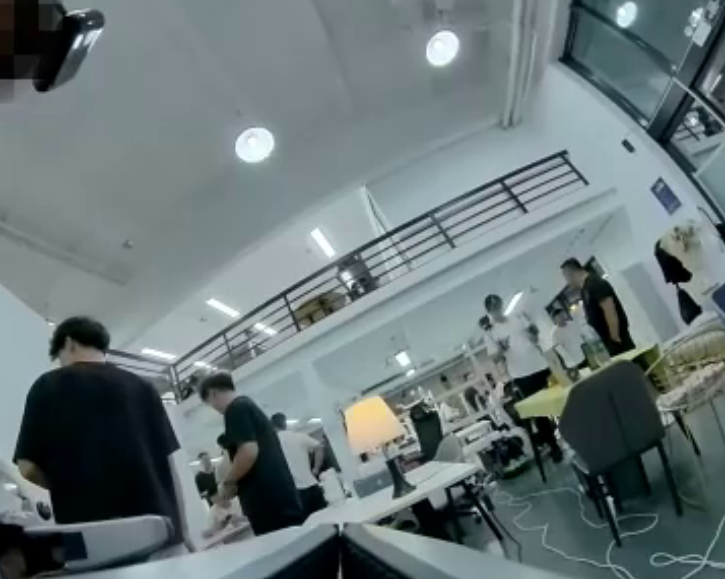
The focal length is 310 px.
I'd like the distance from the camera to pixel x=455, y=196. The scene depth at pixel x=455, y=196 is 15.9 feet.
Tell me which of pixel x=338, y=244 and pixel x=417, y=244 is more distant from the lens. Measured from the camera, the farther of pixel x=338, y=244 and pixel x=417, y=244 is pixel x=338, y=244.
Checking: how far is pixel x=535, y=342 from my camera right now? The distance from the camera to pixel x=535, y=342 comes out to 9.0 feet.
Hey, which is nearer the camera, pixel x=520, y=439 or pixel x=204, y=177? Out of pixel x=520, y=439 and pixel x=204, y=177, closest to the camera is pixel x=520, y=439.
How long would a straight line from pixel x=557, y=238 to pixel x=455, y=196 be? The direct distance between pixel x=557, y=238 and pixel x=455, y=196 works out to 5.4 feet.
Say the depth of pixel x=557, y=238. Pixel x=557, y=238 lies at roughly 13.5 feet from the camera.
